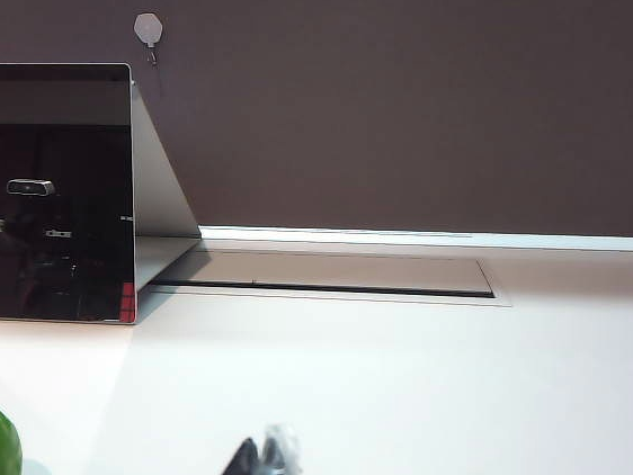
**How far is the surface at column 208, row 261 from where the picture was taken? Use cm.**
60.4 centimetres

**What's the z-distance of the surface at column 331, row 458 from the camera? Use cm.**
32.3 centimetres

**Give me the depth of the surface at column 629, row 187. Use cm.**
60.5 centimetres

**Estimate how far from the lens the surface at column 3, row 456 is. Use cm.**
25.9 centimetres

